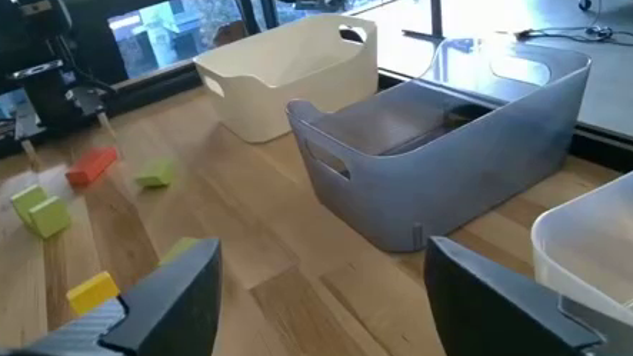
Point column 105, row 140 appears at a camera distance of 61 centimetres.
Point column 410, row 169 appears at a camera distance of 28 centimetres.
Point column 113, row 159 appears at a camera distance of 54 centimetres.
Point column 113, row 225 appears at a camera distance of 42 centimetres.
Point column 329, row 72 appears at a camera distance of 52 centimetres.
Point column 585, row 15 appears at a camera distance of 324 centimetres.
